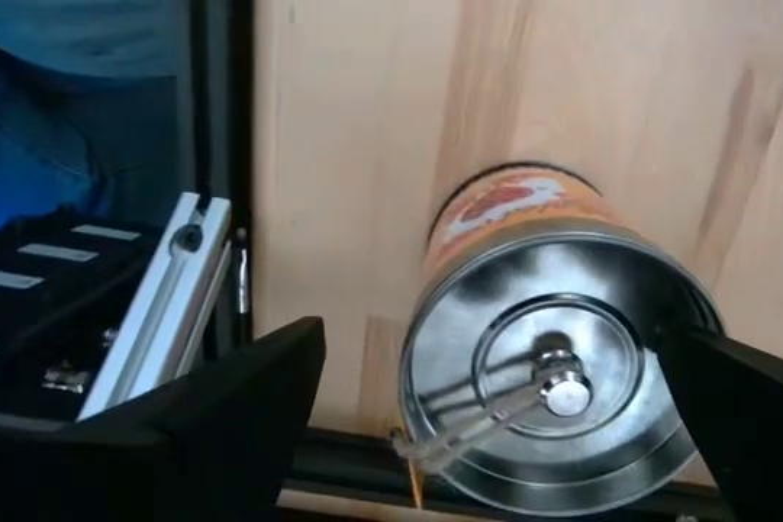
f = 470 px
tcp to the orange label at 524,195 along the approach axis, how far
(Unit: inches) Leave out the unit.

1.4

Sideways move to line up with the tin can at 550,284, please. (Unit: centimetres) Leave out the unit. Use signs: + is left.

-1.2

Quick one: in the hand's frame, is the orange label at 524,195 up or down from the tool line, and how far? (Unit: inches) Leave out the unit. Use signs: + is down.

-1.0

